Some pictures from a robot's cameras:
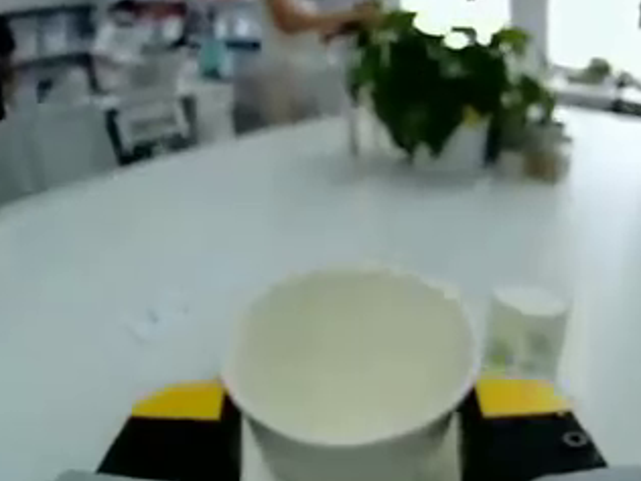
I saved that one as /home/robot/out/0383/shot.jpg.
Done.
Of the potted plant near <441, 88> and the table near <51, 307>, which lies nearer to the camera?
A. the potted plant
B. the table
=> B
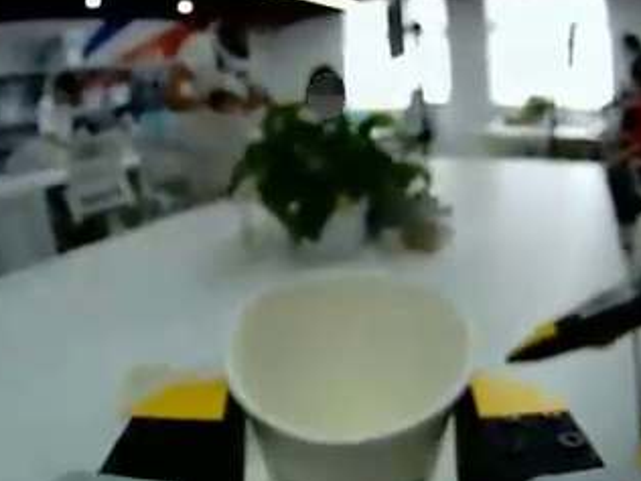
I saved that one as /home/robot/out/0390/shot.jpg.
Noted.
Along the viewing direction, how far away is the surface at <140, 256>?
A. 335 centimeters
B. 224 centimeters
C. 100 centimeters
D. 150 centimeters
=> C
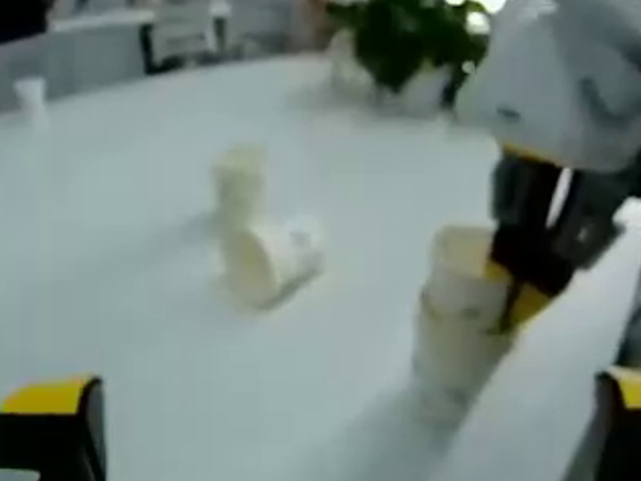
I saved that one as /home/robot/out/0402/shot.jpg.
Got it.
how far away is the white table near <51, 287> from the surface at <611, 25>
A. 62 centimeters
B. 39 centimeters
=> A
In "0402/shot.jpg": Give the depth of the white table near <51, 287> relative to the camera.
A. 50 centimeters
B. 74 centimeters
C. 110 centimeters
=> A
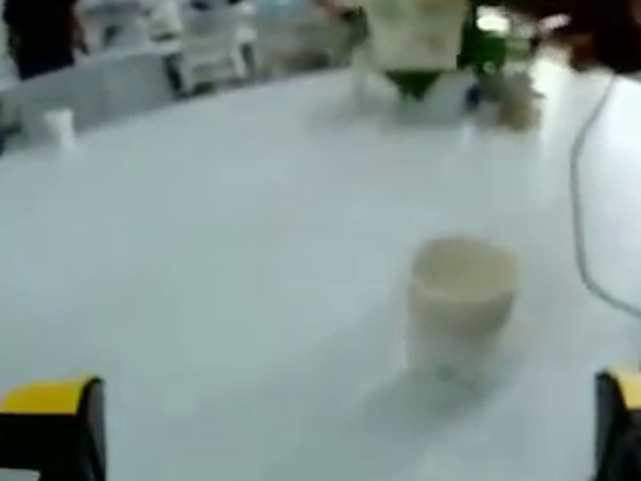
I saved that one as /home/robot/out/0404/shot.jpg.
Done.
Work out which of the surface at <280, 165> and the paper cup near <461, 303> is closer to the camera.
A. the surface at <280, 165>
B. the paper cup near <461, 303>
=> B
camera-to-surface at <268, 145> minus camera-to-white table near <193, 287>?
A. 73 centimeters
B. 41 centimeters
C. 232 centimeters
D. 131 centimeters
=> B
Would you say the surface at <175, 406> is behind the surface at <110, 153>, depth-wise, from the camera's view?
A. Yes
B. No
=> B
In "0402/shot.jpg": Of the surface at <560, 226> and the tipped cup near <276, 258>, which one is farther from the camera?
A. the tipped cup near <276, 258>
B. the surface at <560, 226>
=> A
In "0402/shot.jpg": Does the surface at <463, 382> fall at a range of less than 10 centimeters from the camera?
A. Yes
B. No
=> B
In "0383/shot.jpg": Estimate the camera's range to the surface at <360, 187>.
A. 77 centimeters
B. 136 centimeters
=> A
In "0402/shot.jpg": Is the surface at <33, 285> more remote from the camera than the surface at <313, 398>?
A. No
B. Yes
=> B
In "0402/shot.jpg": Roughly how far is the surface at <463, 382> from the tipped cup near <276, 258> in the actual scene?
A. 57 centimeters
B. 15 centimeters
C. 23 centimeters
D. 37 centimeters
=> C
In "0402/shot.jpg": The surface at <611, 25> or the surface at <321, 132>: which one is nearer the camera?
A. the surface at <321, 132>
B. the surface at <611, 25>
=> B
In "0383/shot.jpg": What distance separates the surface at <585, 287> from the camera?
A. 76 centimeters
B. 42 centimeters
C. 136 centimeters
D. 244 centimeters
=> B
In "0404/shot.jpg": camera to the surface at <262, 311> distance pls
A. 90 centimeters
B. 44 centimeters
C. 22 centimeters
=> B
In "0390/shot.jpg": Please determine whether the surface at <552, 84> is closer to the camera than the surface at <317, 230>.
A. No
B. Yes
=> A
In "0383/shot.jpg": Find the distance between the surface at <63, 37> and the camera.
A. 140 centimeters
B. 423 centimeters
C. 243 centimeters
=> B
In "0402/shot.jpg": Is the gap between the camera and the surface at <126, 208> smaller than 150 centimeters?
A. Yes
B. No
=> A
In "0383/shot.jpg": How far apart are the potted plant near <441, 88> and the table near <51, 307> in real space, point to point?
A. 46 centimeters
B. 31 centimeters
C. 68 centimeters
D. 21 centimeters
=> C
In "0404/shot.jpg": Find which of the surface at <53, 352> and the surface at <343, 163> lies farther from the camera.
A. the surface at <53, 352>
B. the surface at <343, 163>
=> B
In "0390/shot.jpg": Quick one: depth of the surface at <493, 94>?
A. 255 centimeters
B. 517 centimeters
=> B
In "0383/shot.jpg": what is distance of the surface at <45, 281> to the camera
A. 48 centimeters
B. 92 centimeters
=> A
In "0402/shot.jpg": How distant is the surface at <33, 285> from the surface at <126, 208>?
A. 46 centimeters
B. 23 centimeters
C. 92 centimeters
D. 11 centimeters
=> B
